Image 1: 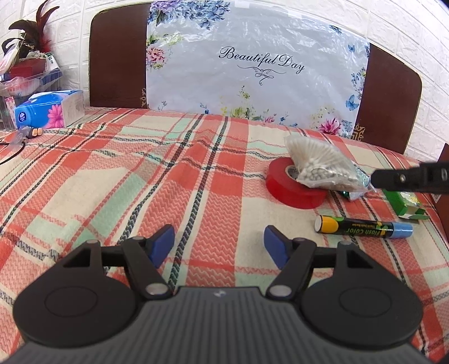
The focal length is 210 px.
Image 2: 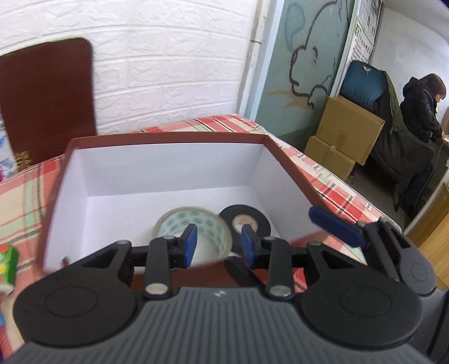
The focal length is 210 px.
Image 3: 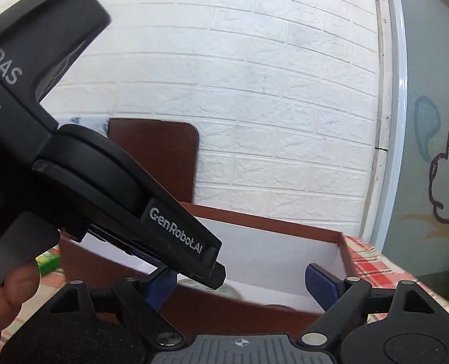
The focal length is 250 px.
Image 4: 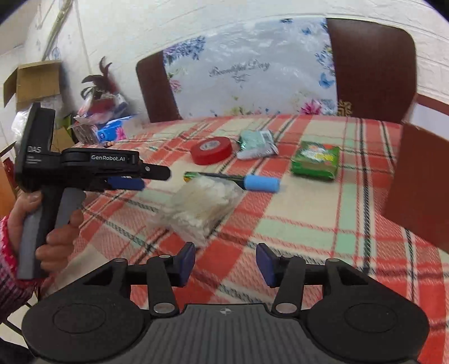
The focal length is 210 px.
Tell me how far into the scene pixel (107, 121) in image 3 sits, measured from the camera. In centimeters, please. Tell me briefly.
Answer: Approximately 49.9cm.
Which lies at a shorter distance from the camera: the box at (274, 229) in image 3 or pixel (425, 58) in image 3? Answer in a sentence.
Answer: The closer one is the box at (274, 229) in image 3.
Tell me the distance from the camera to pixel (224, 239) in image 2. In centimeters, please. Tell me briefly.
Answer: 22.1cm or so.
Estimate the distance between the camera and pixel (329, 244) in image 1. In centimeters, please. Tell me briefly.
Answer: Looks like 15.6cm.
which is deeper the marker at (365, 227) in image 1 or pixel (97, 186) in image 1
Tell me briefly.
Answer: Farther: pixel (97, 186) in image 1
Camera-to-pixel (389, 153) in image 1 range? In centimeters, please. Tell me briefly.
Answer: 36.1cm, roughly.
